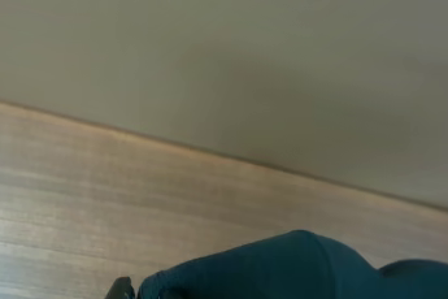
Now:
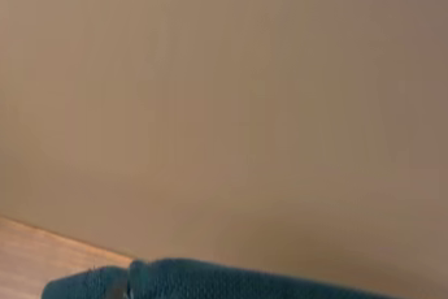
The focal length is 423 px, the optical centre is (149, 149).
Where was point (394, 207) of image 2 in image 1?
[429, 45]
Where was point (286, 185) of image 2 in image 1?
[290, 17]
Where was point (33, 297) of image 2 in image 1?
out of view
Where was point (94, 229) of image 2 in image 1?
[22, 87]
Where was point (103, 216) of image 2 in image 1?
[32, 70]
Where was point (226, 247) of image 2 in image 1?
[196, 103]
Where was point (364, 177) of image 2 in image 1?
[405, 2]
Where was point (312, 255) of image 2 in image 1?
[303, 109]
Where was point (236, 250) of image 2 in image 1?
[209, 106]
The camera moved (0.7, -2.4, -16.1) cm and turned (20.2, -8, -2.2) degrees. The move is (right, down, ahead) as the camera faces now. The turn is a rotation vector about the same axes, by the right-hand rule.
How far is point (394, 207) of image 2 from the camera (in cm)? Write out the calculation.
In image 1: (429, 45)
Lens distortion: too large to triangulate
Estimated depth ≈ 50.1 cm
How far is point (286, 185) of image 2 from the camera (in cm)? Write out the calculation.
In image 1: (290, 17)
Lens distortion: small
Corrected for the turn = (290, 17) rotated by (-20.2, 8, 2.2) degrees = (354, 174)
Parallax in x = 354 - 286 = 68 px
Pixels from centre = 354 - 149 = 205 px
Depth = (focal length * move right - pixels from centre * move ahead) / parallax = (423 * 0.7 - 205 * (-16.1)) / 68 = (296.1 - (-3300.5)) / 68 = 3596.6 / 68 = 52.9 cm
